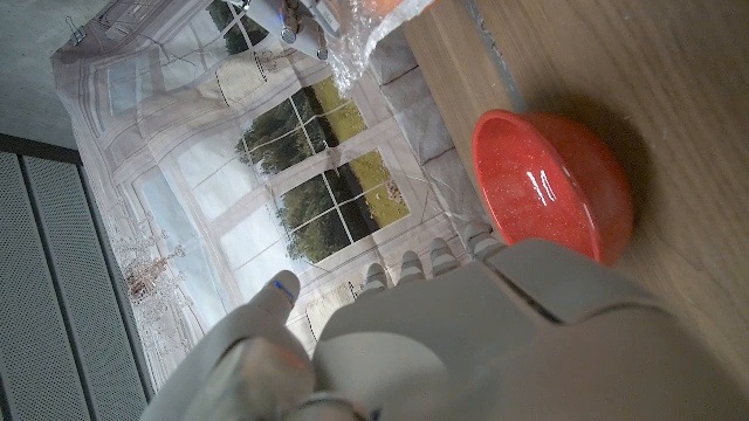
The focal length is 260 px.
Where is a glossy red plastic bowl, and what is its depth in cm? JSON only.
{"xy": [523, 177], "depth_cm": 25.5}
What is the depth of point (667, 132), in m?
0.141
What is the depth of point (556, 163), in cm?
15.4
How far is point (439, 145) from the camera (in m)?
0.519
